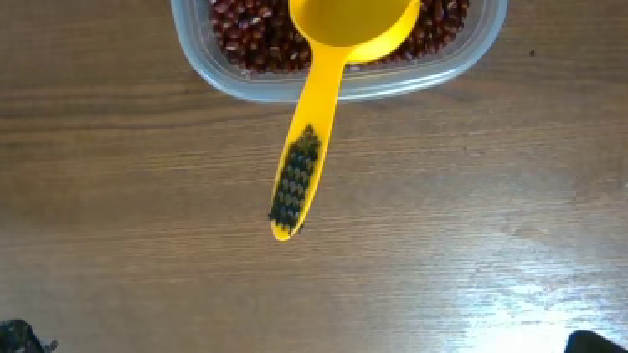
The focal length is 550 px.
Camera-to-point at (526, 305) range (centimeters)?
36.6
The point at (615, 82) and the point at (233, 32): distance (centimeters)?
23.4
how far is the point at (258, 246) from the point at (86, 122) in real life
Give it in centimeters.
13.8
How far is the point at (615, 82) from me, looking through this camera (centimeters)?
33.4
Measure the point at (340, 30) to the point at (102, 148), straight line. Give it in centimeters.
18.1
